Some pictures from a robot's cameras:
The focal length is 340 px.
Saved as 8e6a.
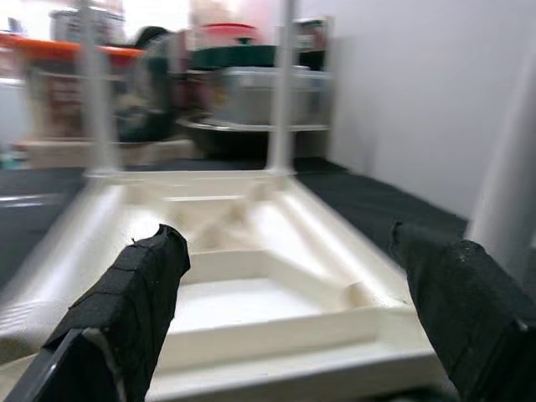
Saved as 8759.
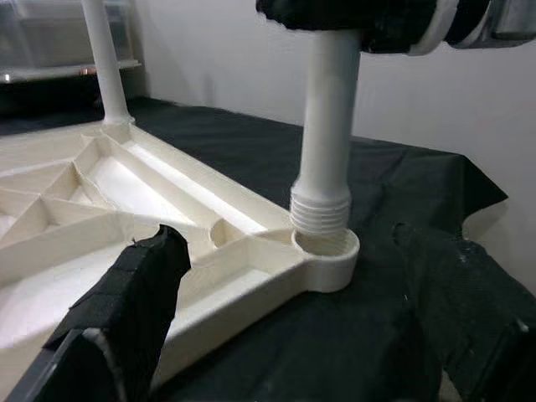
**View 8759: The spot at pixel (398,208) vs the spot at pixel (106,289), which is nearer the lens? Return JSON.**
{"value": "spot at pixel (106,289)"}

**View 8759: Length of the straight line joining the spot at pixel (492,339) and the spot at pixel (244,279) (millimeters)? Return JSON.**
{"value_mm": 217}

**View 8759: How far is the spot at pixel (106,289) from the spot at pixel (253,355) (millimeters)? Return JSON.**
{"value_mm": 170}

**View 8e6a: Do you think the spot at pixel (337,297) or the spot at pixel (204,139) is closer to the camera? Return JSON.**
{"value": "spot at pixel (337,297)"}

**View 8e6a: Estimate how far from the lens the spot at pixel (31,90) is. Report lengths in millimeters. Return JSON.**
{"value_mm": 894}

